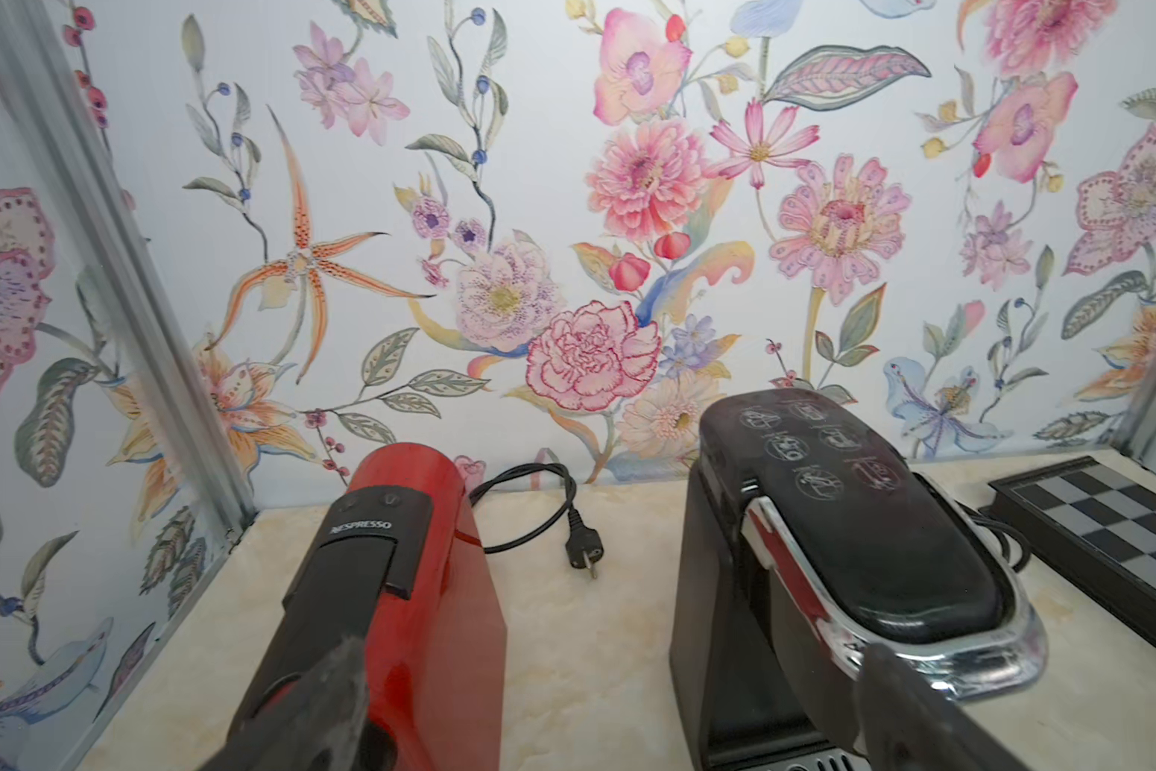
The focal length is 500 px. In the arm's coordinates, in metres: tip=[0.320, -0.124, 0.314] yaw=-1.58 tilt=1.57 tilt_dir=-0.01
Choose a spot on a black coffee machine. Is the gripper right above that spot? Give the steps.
Black coffee machine: pixel (836, 558)
Spot straight below the gripper: below the image
Gap right in the image ≈ 0.096 m
Gap up in the image ≈ 0.099 m
Image right, in the arm's axes = (cos(yaw), sin(yaw)) = (cos(-1.58), sin(-1.58)) = (-0.009, -1.000)
Image up, in the arm's axes = (-sin(yaw), cos(yaw)) = (1.000, -0.009)
Move = gap right × image right + gap up × image up = 0.096 × (-0.009, -1.000) + 0.099 × (1.000, -0.009) = (0.098, -0.097) m
New position = tip + move = (0.320, -0.124) + (0.098, -0.097) = (0.418, -0.221) m
Distance to move = √(0.098² + (-0.097)²) = 0.138 m
Lined up (within 0.02 m)? 0.138 ≥ 0.02, so no
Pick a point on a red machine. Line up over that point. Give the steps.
Red machine: pixel (393, 577)
Spot straight below the gripper: below the image
Gap right in the image ≈ -0.113 m
Gap up in the image ≈ 0.129 m
Image right, in the arm's axes = (cos(yaw), sin(yaw)) = (cos(-1.58), sin(-1.58)) = (-0.009, -1.000)
Image up, in the arm's axes = (-sin(yaw), cos(yaw)) = (1.000, -0.009)
Move = gap right × image right + gap up × image up = -0.113 × (-0.009, -1.000) + 0.129 × (1.000, -0.009) = (0.130, 0.112) m
New position = tip + move = (0.320, -0.124) + (0.130, 0.112) = (0.450, -0.012) m
Distance to move = √(0.130² + 0.112²) = 0.172 m
Lined up before the move (within 0.02 m)? 0.172 ≥ 0.02, so no
